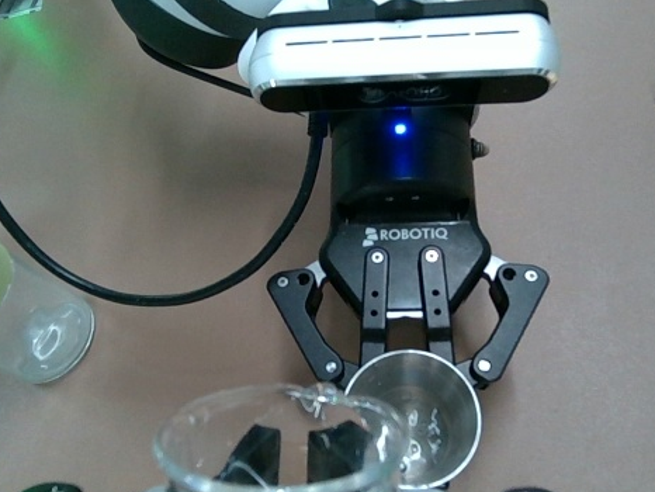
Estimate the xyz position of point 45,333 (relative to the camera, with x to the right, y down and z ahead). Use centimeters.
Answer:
(-18.9, 5.9, 36.7)

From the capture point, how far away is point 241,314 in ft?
1.248

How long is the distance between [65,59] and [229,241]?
343mm

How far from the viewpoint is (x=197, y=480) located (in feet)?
0.347

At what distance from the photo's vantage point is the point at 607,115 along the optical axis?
1.242ft

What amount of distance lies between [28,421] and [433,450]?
31.6 centimetres

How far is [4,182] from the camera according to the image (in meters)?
0.523

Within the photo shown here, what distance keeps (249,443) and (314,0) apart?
189mm

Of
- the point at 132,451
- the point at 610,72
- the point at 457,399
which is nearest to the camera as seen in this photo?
the point at 457,399

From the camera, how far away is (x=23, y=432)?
1.249 ft

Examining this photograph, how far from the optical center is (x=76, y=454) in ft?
1.186

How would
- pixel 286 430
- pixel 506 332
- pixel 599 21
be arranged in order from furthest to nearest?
pixel 599 21 → pixel 506 332 → pixel 286 430

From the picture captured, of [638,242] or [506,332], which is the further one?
[638,242]

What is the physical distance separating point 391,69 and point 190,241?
10.32 inches

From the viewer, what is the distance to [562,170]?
14.44 inches

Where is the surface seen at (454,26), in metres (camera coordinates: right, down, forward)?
(0.048, -0.083, 0.207)

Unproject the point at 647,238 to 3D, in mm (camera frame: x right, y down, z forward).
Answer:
(197, -5, 328)

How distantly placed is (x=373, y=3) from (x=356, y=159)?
0.075 m

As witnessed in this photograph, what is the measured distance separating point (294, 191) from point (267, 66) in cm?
21.1

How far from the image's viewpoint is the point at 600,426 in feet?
0.931

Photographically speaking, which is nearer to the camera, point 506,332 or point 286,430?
point 286,430

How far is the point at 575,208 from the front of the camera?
0.350 m

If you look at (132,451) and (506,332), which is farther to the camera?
(132,451)
